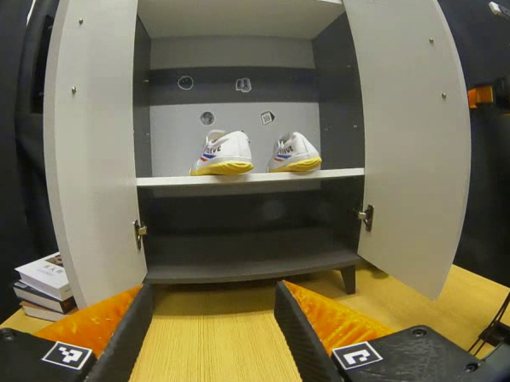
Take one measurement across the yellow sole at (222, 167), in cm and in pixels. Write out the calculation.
Real span ≈ 9.9 cm
Edge pixels: (200, 168), (252, 167)
Span in pixels = sqrt((252 - 200)^2 + (168 - 167)^2) = 52 px
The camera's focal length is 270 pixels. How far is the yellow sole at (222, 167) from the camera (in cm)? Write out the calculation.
Distance = focal length * real span / span in pixels = 270 * 9.9 / 52 = 51.4 cm
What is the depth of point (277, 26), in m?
0.65
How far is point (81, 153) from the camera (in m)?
0.30
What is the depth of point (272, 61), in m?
0.75
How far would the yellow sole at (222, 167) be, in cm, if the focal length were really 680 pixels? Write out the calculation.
Distance = focal length * real span / span in pixels = 680 * 9.9 / 52 = 129.5 cm
